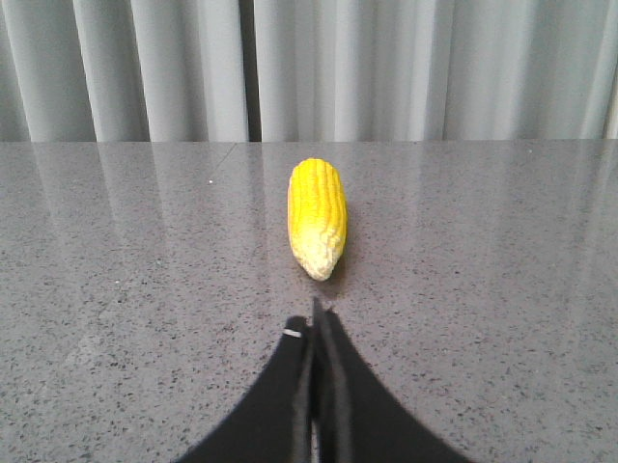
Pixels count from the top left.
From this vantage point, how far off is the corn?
361 mm

